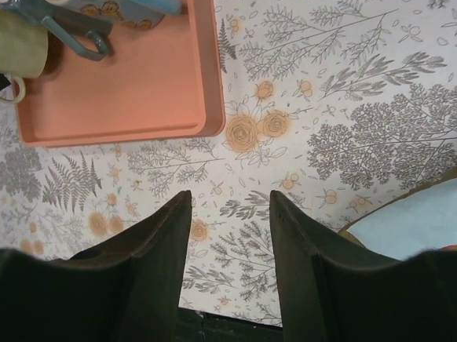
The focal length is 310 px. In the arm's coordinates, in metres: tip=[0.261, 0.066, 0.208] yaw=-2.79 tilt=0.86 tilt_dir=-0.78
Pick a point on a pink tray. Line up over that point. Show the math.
Pink tray: at (158, 89)
Going straight down, the gripper lands at: (315, 155)
Gap right in the image ≈ -0.189 m
Gap up in the image ≈ 0.076 m
Image right, in the arm's axes = (cos(yaw), sin(yaw)) = (cos(-2.79), sin(-2.79)) = (-0.939, -0.344)
Image up, in the arm's axes = (-sin(yaw), cos(yaw)) = (0.344, -0.939)
Move = gap right × image right + gap up × image up = -0.189 × (-0.939, -0.344) + 0.076 × (0.344, -0.939) = (0.204, -0.006) m
Goal = tip + move = (0.261, 0.066) + (0.204, -0.006) = (0.465, 0.060) m
Length of the move = √(0.204² + (-0.006)²) = 0.204 m
Lined up before the move (within 0.02 m)? 0.204 ≥ 0.02, so no
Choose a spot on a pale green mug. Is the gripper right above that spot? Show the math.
Pale green mug: at (15, 44)
Going straight down, the gripper lands at: (315, 155)
Gap right in the image ≈ -0.353 m
Gap up in the image ≈ 0.133 m
Image right, in the arm's axes = (cos(yaw), sin(yaw)) = (cos(-2.79), sin(-2.79)) = (-0.939, -0.344)
Image up, in the arm's axes = (-sin(yaw), cos(yaw)) = (0.344, -0.939)
Move = gap right × image right + gap up × image up = -0.353 × (-0.939, -0.344) + 0.133 × (0.344, -0.939) = (0.377, -0.003) m
Goal = tip + move = (0.261, 0.066) + (0.377, -0.003) = (0.638, 0.063) m
Length of the move = √(0.377² + (-0.003)²) = 0.377 m
Lined up (within 0.02 m)? 0.377 ≥ 0.02, so no
